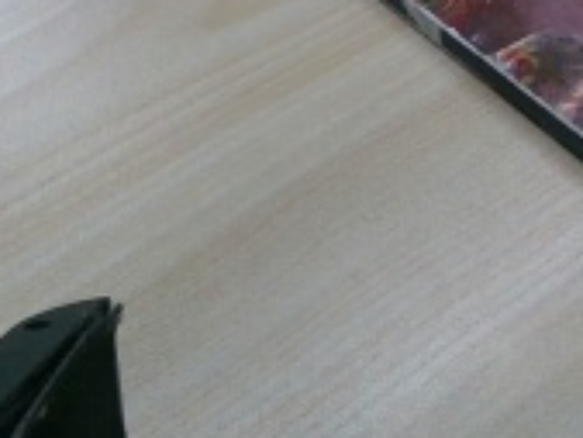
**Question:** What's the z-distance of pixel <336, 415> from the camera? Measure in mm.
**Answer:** About 132 millimeters.

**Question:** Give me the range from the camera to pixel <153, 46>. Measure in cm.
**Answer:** About 18.8 centimeters.

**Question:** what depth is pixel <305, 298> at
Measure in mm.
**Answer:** About 145 millimeters.

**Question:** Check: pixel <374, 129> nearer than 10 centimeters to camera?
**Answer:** No.

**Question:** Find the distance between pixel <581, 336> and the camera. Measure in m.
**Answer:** About 0.133 meters.

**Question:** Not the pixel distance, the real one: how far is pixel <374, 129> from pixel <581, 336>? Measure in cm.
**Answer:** About 6.3 centimeters.

